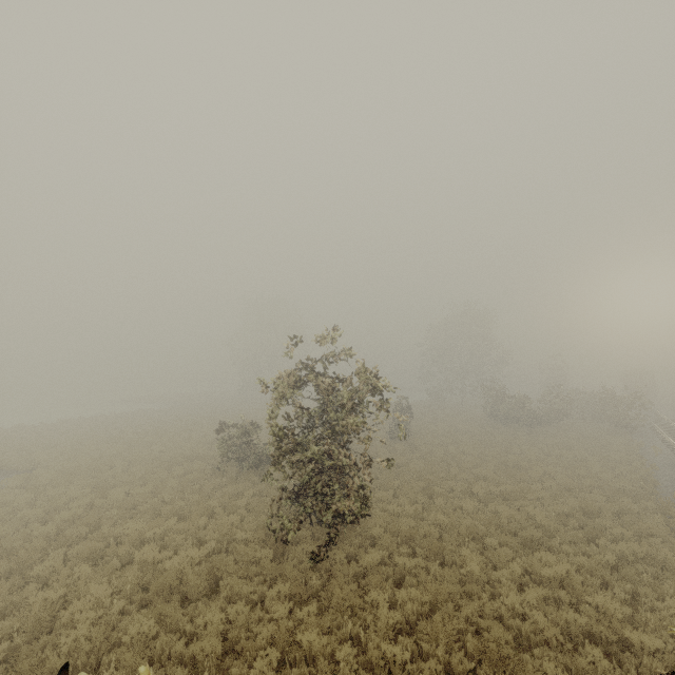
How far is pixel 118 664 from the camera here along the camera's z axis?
6.32 m

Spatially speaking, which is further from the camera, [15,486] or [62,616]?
[15,486]

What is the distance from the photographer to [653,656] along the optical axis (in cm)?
703

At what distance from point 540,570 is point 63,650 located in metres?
11.4

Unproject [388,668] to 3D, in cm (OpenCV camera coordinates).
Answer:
(99, 639, 652)

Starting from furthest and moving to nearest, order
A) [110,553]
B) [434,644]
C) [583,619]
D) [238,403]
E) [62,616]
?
1. [238,403]
2. [110,553]
3. [62,616]
4. [583,619]
5. [434,644]

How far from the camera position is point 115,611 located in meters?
7.95

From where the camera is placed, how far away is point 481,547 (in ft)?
35.5

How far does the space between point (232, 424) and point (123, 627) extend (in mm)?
10361

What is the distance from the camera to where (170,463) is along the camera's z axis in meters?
18.8

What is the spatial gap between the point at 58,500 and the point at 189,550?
7913mm

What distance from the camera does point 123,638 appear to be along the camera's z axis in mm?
6875

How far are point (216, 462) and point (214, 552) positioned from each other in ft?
29.2

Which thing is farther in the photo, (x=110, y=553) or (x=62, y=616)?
(x=110, y=553)

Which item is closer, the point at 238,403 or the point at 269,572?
the point at 269,572

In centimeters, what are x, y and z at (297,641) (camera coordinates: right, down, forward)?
(-85, 653, 724)

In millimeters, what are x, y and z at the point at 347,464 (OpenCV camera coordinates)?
(286, 3630, 9641)

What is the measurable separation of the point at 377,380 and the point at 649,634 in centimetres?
812

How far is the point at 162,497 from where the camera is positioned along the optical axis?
48.4 feet

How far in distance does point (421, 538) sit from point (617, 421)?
27.4 m

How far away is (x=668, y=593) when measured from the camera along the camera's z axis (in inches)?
336

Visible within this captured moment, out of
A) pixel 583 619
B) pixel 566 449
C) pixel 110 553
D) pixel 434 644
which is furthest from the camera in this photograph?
pixel 566 449
